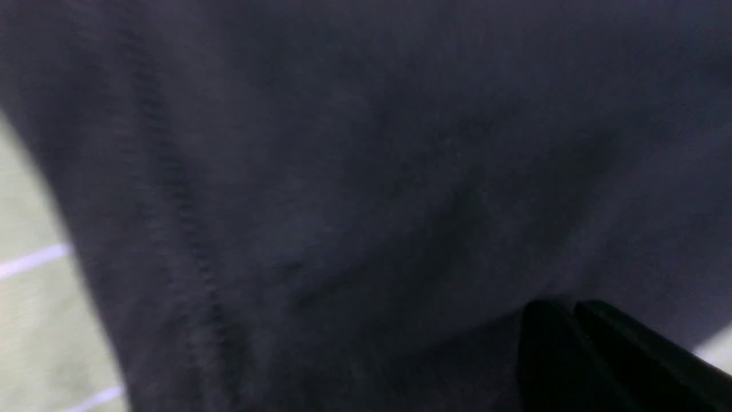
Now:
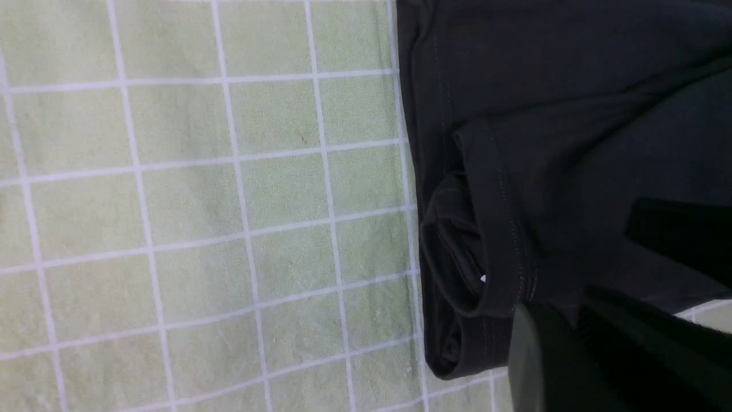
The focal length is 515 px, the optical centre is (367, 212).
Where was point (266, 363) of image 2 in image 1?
out of view
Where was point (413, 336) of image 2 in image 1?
out of view
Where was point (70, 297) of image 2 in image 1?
out of view
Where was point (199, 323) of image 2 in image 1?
out of view
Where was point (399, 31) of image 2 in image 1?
out of view
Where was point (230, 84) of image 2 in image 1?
out of view
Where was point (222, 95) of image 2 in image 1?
out of view
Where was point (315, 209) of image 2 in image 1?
out of view
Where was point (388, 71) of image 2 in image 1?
out of view
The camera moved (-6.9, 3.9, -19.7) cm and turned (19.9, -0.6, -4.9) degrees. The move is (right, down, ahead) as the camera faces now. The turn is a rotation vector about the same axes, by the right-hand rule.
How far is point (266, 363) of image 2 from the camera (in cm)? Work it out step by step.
In image 1: out of view, so can't triangulate
Depth by eye ≈ 28.0 cm
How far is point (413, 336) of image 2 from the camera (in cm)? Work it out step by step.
In image 1: out of view, so can't triangulate
Depth by eye ≈ 31.2 cm
